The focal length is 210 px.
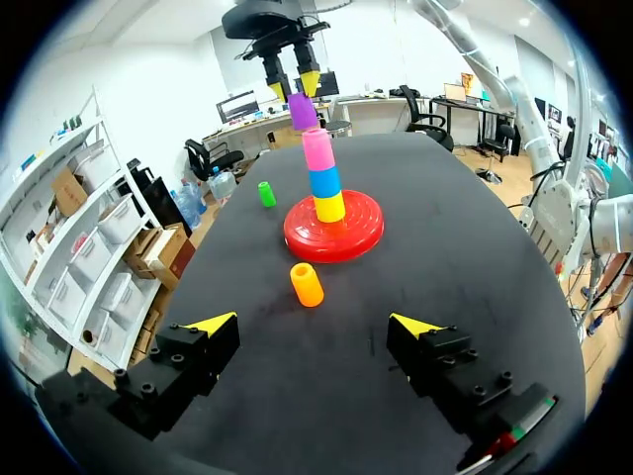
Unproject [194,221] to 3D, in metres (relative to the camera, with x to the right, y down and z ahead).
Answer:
(-1.490, -0.245, 2.035)

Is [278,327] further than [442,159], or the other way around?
[442,159]

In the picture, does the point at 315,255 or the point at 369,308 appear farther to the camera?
the point at 315,255

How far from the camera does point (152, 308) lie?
115.5 centimetres

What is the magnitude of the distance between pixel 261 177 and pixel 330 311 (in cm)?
58.7

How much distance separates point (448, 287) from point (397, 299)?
0.240 ft

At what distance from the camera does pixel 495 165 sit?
199.7 centimetres

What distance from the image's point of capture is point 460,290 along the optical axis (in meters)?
0.224

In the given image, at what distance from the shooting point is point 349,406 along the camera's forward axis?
156 millimetres

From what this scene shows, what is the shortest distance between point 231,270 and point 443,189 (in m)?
0.473

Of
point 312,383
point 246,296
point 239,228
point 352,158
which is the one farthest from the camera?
point 352,158

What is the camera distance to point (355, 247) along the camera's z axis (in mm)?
298

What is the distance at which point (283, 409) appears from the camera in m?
0.161

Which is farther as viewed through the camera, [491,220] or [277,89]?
[491,220]

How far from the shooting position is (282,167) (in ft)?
2.363

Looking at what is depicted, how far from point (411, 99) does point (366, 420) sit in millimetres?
2299

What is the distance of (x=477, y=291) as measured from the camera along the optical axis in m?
0.215

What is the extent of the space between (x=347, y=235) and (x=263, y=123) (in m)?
2.453

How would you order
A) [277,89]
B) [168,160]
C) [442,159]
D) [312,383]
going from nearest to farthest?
[312,383]
[277,89]
[442,159]
[168,160]

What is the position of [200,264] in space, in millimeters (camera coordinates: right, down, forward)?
(-257, 45, 373)

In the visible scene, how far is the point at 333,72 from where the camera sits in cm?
187.0

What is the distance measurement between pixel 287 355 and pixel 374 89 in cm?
329.3

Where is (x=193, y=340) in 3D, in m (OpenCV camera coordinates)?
(-0.057, 0.042, 0.069)
